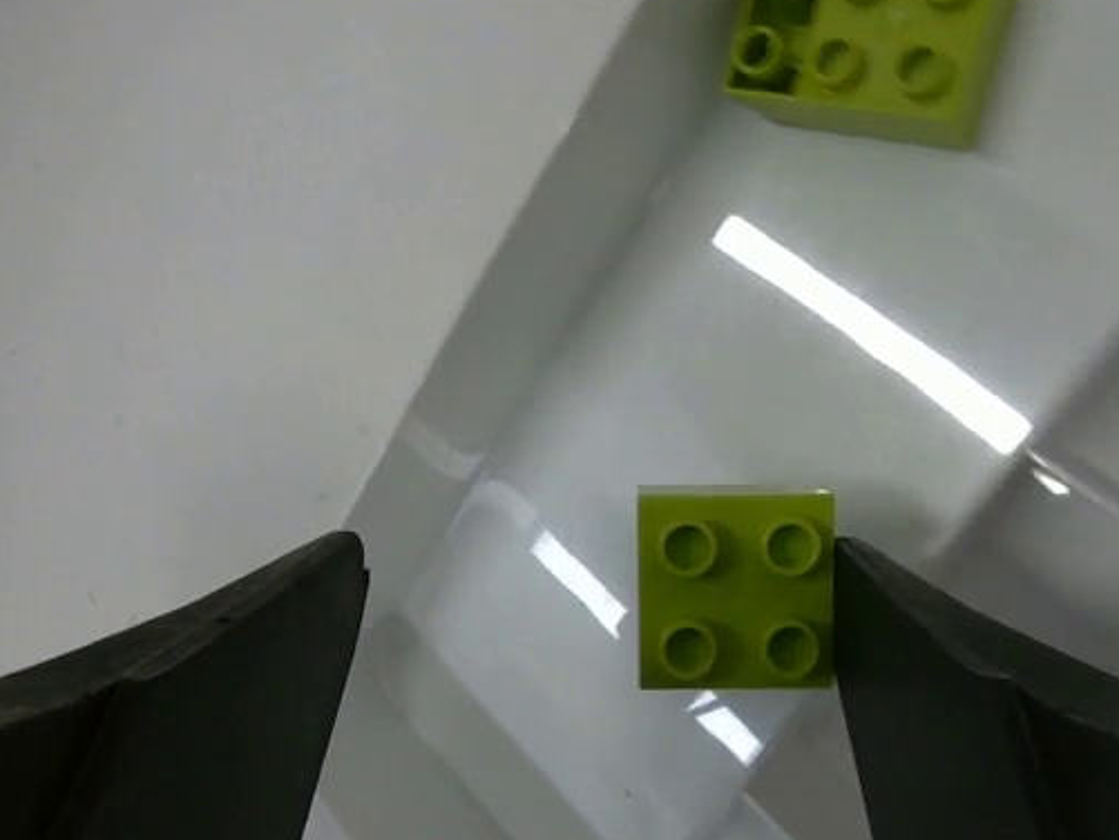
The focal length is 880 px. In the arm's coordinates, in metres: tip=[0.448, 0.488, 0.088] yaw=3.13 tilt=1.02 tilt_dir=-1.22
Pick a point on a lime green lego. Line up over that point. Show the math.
Lime green lego: pixel (869, 36)
Spot straight below the gripper: (723, 539)
Gap right in the picture ≈ 0.040 m
Gap up in the picture ≈ 0.094 m
Picture right, in the arm's axes = (cos(yaw), sin(yaw)) = (cos(3.13), sin(3.13)) = (-1.000, 0.012)
Picture up, in the arm's axes = (-sin(yaw), cos(yaw)) = (-0.012, -1.000)
Move = gap right · picture right + gap up · picture up = 0.040 · (-1.000, 0.012) + 0.094 · (-0.012, -1.000) = (-0.041, -0.094) m
Target = tip + move = (0.448, 0.488) + (-0.041, -0.094) = (0.407, 0.394) m
Length of the move = √((-0.041)² + (-0.094)²) = 0.103 m
Lined up before moving (within 0.02 m)? 0.103 ≥ 0.02, so no
